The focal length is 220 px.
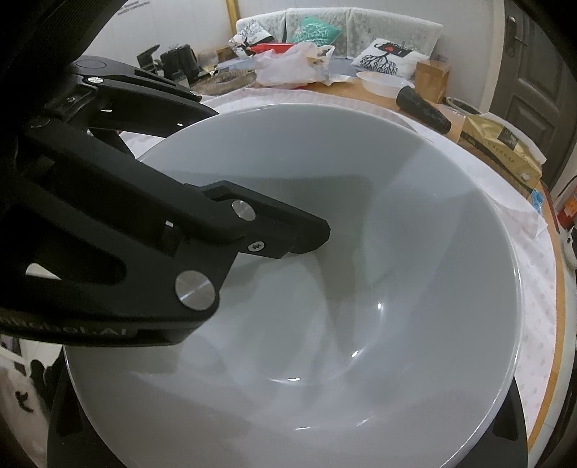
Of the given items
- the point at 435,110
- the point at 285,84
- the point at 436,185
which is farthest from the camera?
the point at 285,84

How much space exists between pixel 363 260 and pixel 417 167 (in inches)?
1.77

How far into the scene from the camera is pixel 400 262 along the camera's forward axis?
0.08 m

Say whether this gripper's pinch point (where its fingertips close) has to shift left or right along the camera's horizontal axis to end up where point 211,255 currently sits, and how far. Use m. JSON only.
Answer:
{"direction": "left", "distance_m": 0.017}

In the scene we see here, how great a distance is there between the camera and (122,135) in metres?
0.38

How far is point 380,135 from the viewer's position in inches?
2.79

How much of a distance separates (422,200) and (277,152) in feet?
0.20

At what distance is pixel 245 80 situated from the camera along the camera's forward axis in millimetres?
441

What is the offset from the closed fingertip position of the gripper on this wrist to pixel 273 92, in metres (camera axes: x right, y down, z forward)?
(-0.033, -0.373, 0.273)

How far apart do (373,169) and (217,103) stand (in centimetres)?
47.0

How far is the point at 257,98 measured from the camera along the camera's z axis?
1.306ft

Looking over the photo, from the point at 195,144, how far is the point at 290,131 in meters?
0.04

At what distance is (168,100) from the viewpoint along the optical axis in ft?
0.22

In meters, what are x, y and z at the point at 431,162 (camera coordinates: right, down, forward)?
(0.050, -0.029, 0.062)

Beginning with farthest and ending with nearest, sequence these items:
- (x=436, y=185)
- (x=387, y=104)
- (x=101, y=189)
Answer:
(x=387, y=104)
(x=436, y=185)
(x=101, y=189)

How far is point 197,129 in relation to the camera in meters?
0.07

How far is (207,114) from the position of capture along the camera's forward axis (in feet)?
0.27

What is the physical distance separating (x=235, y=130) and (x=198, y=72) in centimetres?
83.9

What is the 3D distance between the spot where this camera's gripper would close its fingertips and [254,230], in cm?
8.2

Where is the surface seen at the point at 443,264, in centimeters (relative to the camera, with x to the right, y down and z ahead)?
(5.4, 0.7, 6.4)

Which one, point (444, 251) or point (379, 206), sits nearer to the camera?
point (444, 251)

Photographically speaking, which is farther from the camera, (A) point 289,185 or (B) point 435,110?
(B) point 435,110

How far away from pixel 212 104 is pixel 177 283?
0.51 m

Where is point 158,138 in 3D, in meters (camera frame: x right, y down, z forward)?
(-0.261, -0.214, 0.352)

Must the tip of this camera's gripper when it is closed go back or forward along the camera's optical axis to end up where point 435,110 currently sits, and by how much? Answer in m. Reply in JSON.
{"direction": "forward", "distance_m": 0.151}

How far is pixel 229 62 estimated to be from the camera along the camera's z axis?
55.21 inches

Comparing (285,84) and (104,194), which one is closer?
(104,194)
